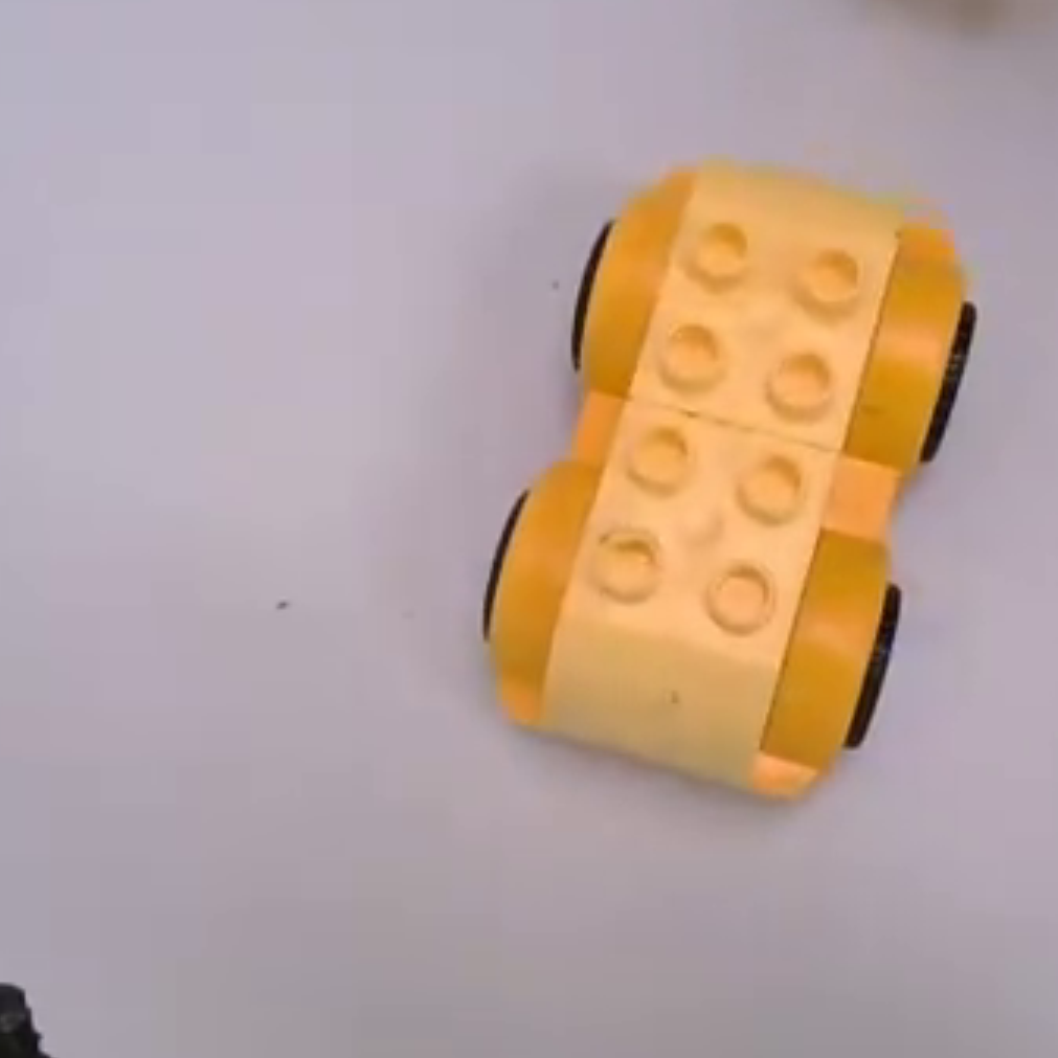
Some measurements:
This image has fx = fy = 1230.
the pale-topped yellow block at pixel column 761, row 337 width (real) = 0.031 m
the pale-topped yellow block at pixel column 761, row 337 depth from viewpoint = 0.176 m
